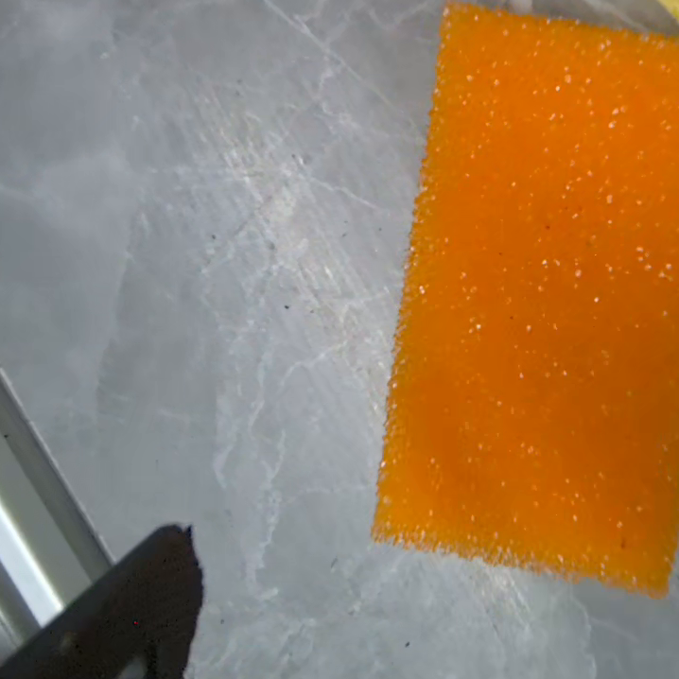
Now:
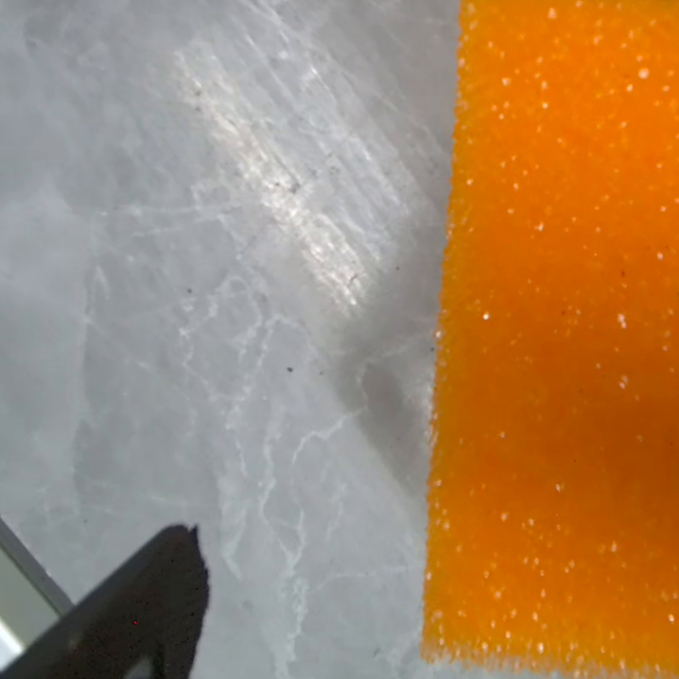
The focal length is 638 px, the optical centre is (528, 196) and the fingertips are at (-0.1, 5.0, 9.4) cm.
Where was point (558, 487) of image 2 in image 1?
[490, 400]
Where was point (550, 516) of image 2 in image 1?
[482, 423]
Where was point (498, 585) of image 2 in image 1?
[437, 479]
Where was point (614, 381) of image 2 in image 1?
[537, 313]
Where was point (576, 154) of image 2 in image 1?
[517, 135]
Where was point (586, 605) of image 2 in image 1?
[506, 500]
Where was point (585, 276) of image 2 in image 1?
[520, 228]
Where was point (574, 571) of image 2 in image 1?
[498, 470]
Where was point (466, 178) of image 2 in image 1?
[435, 147]
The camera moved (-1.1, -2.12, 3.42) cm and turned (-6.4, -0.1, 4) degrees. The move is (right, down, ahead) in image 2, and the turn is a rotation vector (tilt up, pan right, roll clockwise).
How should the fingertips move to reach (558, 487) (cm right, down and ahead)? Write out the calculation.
Same point in image 1: (490, 400)
Lens distortion: small
With the camera's turn undone = (490, 400) rotated by (6.4, 0.1, -4) degrees = (504, 326)
Disparity in y = 326 - 487 = -161 px
Pixels from centre = 326 - 196 = 130 px
Depth = (focal length * move down - pixels from centre * move ahead) / disparity = (638 * (-2.12) - 130 * 3.42) / (-161) = (-1352.56 - 444.6) / (-161) = -1797.16 / (-161) = 11.2 cm
Right of the camera: about 0.5 cm
Down from the camera: about 4.8 cm
From the fingertips = (right, down, depth) - fingertips = (0.5, 4.8, 11.2) - (-0.1, 5.0, 9.4) = (0.6, -0.2, 1.8) cm
If I closed now, would that point be between the fingertips? no
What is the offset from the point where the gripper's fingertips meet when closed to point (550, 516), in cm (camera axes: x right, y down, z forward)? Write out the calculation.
Same point in image 1: (482, 423)
Lens distortion: small
With the camera's turn undone = (482, 423) rotated by (6.4, 0.1, -4) degrees = (498, 348)
Disparity in y = 348 - 516 = -168 px
Pixels from centre = 348 - 196 = 152 px
Depth = (focal length * move down - pixels from centre * move ahead) / disparity = (638 * (-2.12) - 152 * 3.42) / (-168) = (-1352.56 - 519.84) / (-168) = -1872.4 / (-168) = 11.1 cm
Right of the camera: about 0.4 cm
Down from the camera: about 5.2 cm
From the fingertips = (right, down, depth) - fingertips = (0.4, 5.2, 11.1) - (-0.1, 5.0, 9.4) = (0.5, 0.2, 1.7) cm
If I closed now, would that point be between the fingertips? maybe
